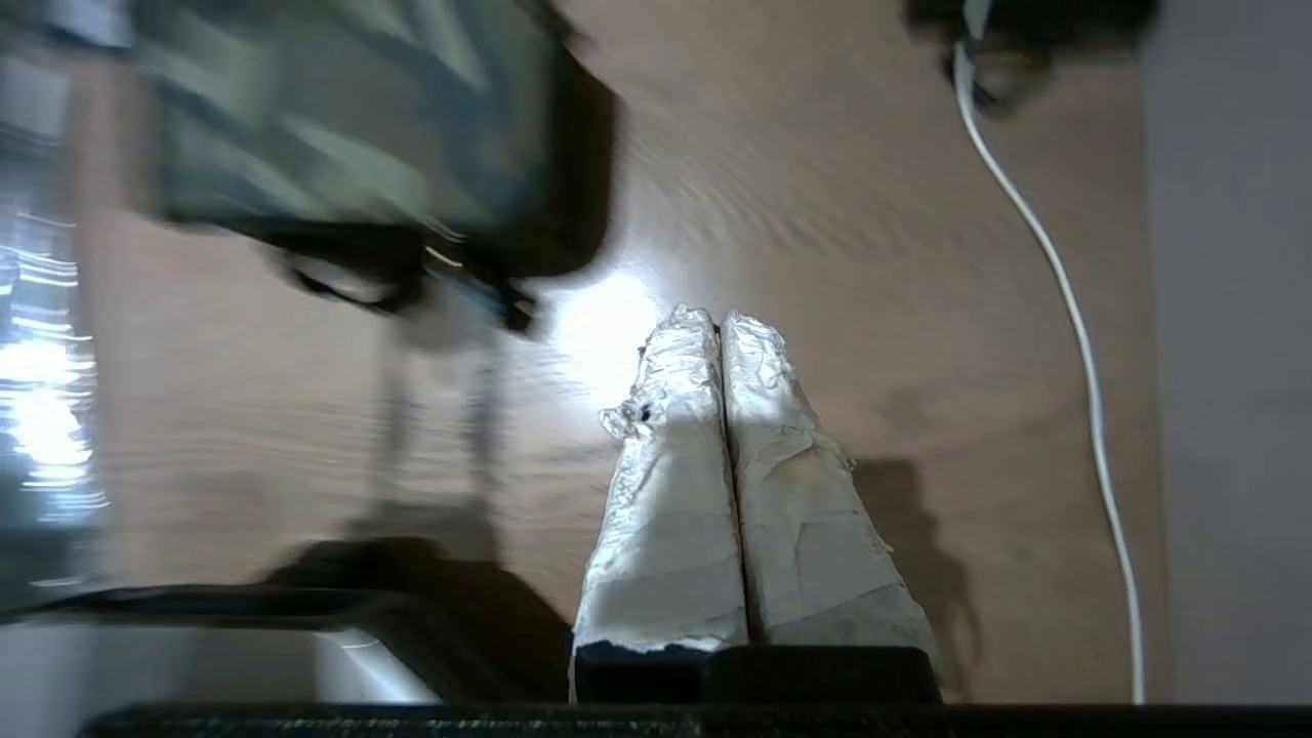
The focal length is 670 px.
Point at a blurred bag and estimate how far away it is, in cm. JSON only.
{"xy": [347, 124], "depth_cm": 47.7}
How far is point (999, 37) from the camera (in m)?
0.589
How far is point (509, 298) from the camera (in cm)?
61.6
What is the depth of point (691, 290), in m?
0.630
